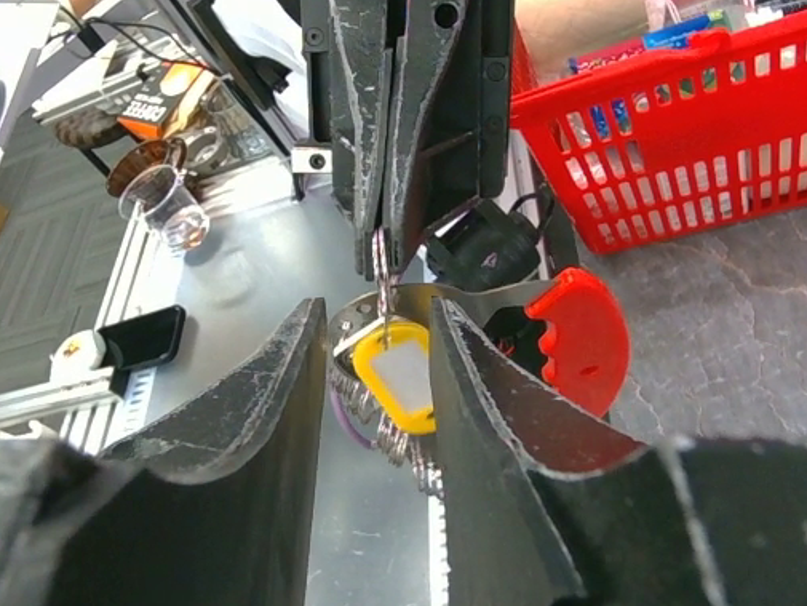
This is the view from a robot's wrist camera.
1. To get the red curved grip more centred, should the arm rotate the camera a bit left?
no
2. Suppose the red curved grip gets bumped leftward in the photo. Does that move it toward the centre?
yes
